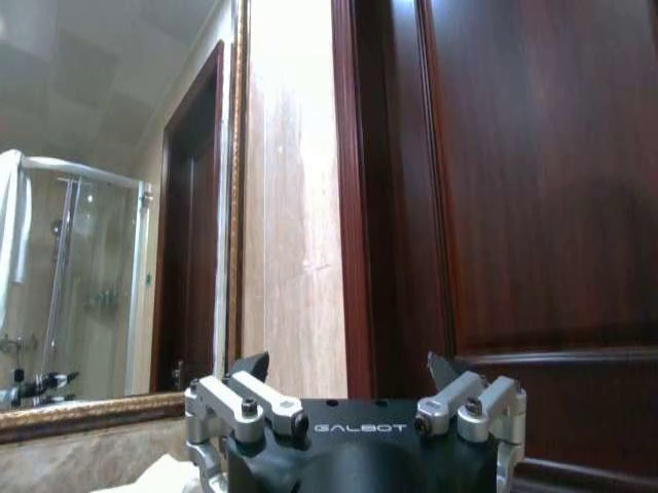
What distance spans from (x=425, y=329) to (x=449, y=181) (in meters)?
0.250

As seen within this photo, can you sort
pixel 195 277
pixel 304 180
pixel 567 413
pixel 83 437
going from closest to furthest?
pixel 567 413 → pixel 83 437 → pixel 304 180 → pixel 195 277

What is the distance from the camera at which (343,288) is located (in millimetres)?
781

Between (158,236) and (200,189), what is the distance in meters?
0.371

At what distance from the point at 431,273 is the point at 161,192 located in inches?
63.32

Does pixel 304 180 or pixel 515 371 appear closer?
pixel 515 371

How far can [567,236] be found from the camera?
559 millimetres

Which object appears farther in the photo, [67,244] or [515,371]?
[67,244]

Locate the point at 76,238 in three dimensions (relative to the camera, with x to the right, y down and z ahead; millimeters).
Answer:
(-825, -30, 1067)

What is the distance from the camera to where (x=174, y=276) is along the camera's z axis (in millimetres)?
1742

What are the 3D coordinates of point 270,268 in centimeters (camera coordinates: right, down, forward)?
(-19.7, 4.1, 106.5)

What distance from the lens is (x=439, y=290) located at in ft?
2.369

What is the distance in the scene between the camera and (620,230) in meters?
0.506

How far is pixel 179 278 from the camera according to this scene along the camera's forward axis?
5.652 ft

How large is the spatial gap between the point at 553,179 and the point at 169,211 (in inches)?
68.63

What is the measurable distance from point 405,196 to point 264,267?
504 millimetres

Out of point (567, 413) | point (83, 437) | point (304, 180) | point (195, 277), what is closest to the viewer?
point (567, 413)

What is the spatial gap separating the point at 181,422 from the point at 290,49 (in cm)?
90.9

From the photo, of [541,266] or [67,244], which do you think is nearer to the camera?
[541,266]

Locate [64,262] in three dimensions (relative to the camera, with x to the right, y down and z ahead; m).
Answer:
(-0.837, 0.027, 1.032)

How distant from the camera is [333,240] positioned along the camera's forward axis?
86.4 centimetres

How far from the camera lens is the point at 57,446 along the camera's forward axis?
0.687 metres

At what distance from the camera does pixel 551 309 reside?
1.849 ft
